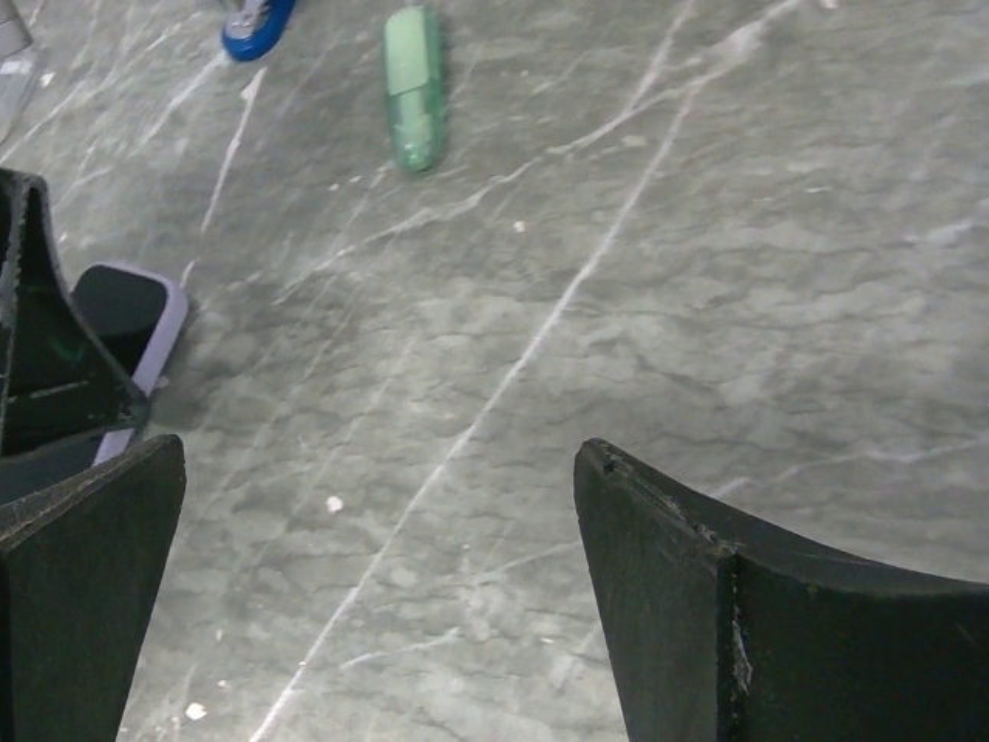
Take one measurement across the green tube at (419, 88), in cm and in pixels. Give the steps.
Physical span ≈ 2.5 cm
Edges: (387, 91), (443, 87)
Span in pixels = sqrt((443 - 387)^2 + (91 - 87)^2) = 56 px
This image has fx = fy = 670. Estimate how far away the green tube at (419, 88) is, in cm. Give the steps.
Depth = focal length * physical span / span in pixels = 670 * 2.5 / 56 = 29.9 cm
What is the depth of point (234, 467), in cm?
28.3
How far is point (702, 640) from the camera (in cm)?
8.6
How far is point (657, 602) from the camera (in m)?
0.101
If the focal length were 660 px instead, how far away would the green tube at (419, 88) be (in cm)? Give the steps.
Depth = focal length * physical span / span in pixels = 660 * 2.5 / 56 = 29.5 cm
